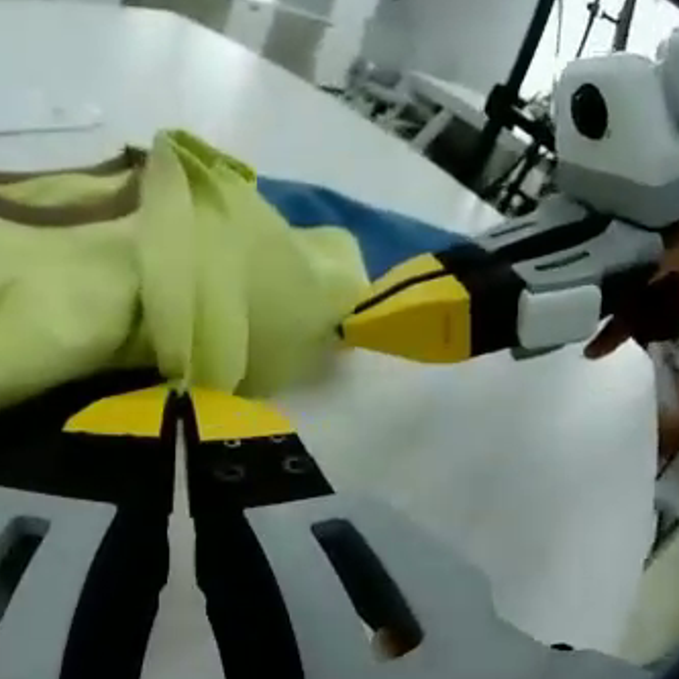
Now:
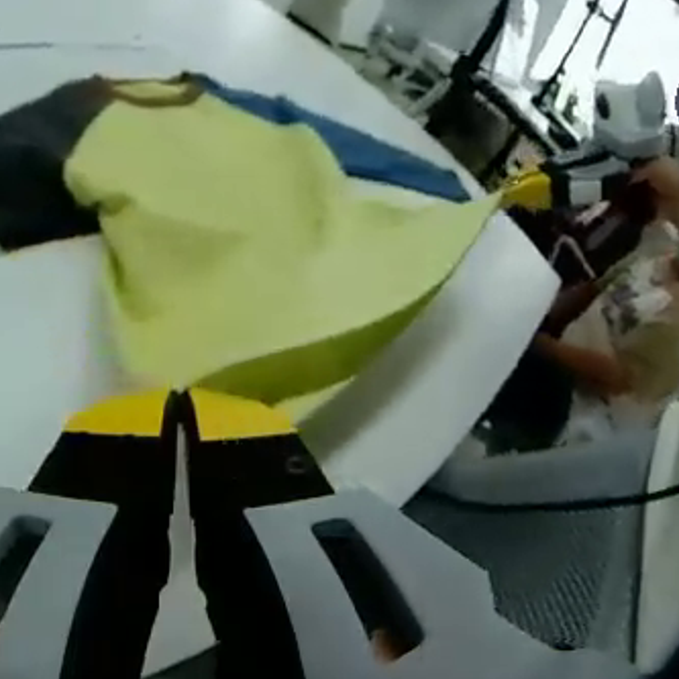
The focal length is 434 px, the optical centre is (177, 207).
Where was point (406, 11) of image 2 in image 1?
[384, 44]
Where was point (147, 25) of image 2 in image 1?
[82, 88]
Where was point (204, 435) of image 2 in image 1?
on the gripper
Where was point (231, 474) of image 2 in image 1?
on the gripper
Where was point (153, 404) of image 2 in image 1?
on the gripper
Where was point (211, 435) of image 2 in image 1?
on the gripper
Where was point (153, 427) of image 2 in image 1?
on the gripper
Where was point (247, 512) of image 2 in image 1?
on the gripper
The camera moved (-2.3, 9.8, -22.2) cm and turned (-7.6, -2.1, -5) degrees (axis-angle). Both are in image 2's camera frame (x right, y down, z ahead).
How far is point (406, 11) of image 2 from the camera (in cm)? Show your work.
Match in image 1: (384, 44)
Lens distortion: too large to triangulate
Estimated depth ≈ 407.3 cm
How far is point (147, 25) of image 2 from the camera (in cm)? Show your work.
Match in image 1: (82, 88)
Lens distortion: too large to triangulate
Estimated depth ≈ 63.4 cm
